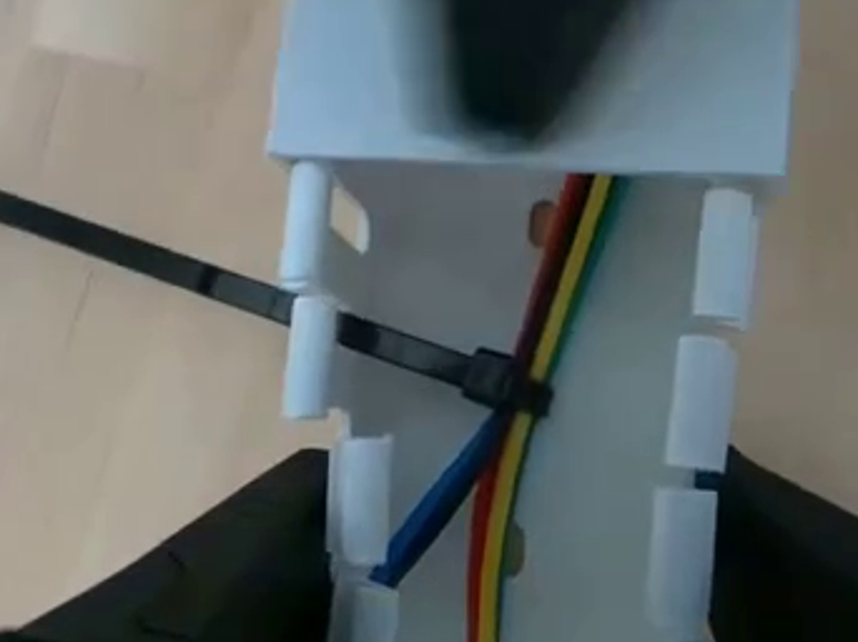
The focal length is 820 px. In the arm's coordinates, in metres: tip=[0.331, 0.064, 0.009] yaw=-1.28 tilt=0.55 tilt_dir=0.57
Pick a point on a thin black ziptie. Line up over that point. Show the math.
Thin black ziptie: pixel (179, 269)
Where the gripper would land: (528, 490)
Error right in the image ≈ -0.059 m
Error up in the image ≈ 0.037 m
Image right, in the arm's axes = (cos(yaw), sin(yaw)) = (cos(-1.28), sin(-1.28)) = (0.287, -0.958)
Image up, in the arm's axes = (-sin(yaw), cos(yaw)) = (0.958, 0.287)
Move = error right * image right + error up * image up = -0.059 * (0.287, -0.958) + 0.037 * (0.958, 0.287) = (0.019, 0.067) m
Goal = tip + move = (0.331, 0.064) + (0.019, 0.067) = (0.350, 0.131) m
Length of the move = sqrt(0.019^2 + 0.067^2) = 0.070 m
Lined up already (within 0.02 m)? 0.070 >= 0.02, so no
